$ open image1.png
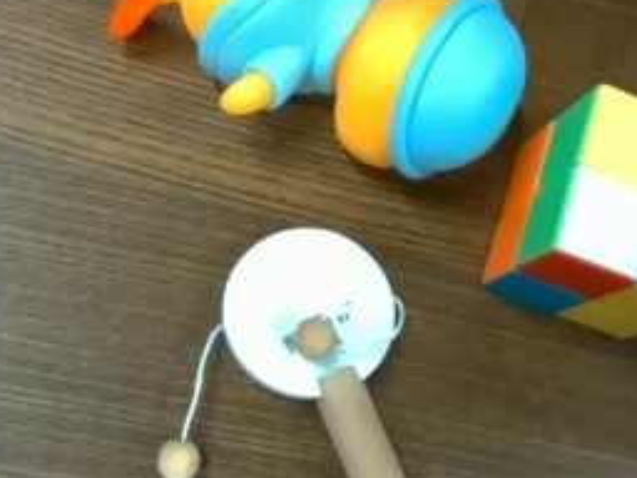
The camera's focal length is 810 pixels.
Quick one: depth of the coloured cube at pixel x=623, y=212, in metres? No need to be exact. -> Somewhere near 0.21 m.
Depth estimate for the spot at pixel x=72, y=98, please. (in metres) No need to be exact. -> The spot at pixel x=72, y=98 sits about 0.25 m away.
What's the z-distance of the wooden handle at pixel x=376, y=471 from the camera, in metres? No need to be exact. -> 0.22 m or so.
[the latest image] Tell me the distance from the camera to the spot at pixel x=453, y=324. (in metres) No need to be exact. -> Looks like 0.25 m.
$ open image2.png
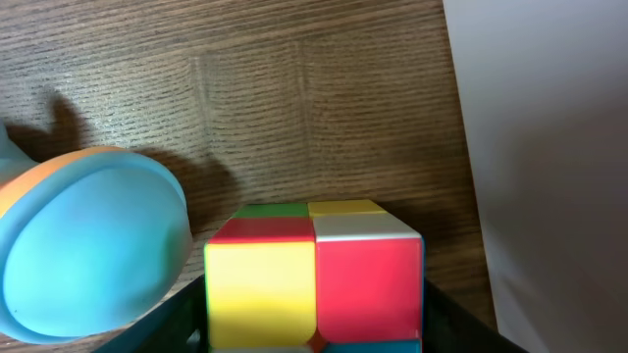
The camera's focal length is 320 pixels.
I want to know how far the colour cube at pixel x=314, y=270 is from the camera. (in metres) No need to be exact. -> Roughly 0.07 m from the viewpoint.
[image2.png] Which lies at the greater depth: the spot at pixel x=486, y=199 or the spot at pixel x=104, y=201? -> Probably the spot at pixel x=486, y=199.
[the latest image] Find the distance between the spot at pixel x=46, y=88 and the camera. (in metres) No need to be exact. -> The depth is 0.12 m.
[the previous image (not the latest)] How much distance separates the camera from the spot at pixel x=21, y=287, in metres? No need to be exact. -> It's roughly 0.23 m from the lens.
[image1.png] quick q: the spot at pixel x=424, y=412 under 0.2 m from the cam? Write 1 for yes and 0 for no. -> 0
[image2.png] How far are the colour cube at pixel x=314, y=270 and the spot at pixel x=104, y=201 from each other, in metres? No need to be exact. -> ~0.06 m
